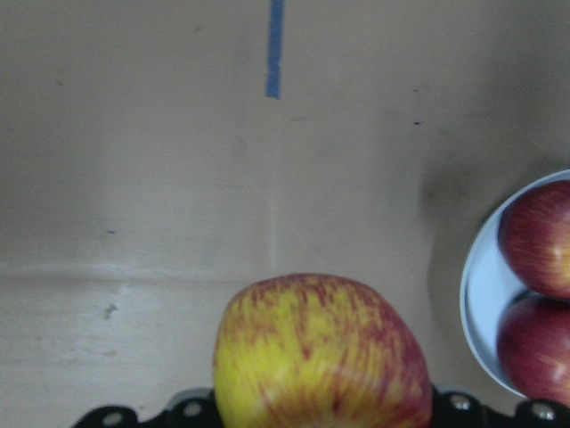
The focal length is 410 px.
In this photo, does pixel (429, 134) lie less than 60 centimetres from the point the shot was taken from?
yep
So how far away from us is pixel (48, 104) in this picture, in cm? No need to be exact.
It's 29 centimetres away.
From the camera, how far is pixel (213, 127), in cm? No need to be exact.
30 centimetres from the camera.
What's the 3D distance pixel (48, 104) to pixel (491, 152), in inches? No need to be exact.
Estimated: 13 inches.
